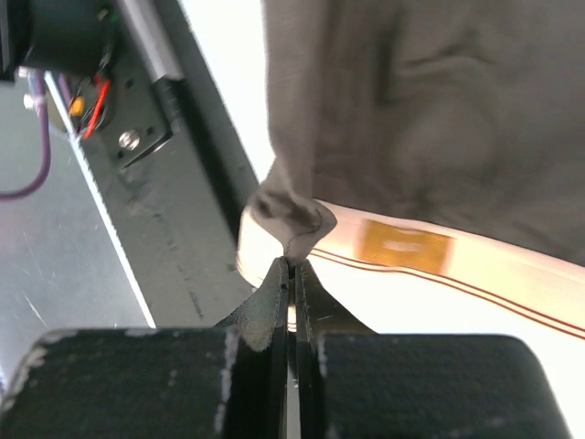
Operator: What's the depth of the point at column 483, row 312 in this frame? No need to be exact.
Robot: 8 inches
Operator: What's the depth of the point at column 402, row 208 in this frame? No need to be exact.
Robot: 8 inches
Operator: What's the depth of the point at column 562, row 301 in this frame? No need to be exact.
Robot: 7 inches
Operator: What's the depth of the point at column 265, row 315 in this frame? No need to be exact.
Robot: 3 inches
